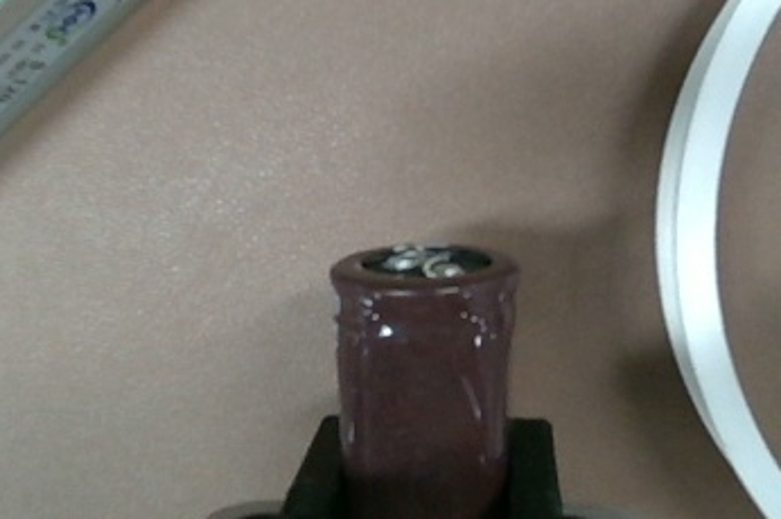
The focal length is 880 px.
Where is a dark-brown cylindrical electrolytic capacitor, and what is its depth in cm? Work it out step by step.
Pixel: (427, 312)
Opposite edges: (344, 455), (506, 455)
Apparent size = 506 - 344 = 162 px
True size ~ 2.5 cm
Distance from the camera = focal length * true size / apparent size = 880 * 2.5 / 162 = 13.6 cm
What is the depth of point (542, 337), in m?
0.18
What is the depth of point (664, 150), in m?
0.17
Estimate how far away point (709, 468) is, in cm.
17.9
